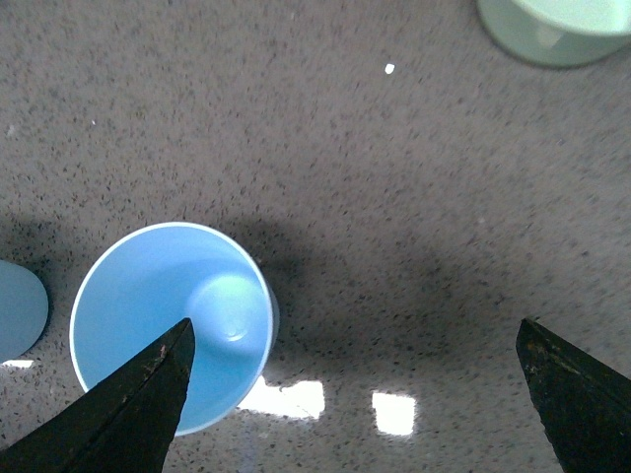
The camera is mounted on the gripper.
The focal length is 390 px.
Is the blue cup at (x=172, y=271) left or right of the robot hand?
Left.
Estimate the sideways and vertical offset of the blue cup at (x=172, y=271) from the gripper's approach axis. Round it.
8 cm to the left, 4 cm down.
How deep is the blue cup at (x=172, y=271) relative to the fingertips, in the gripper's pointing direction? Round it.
8 cm.
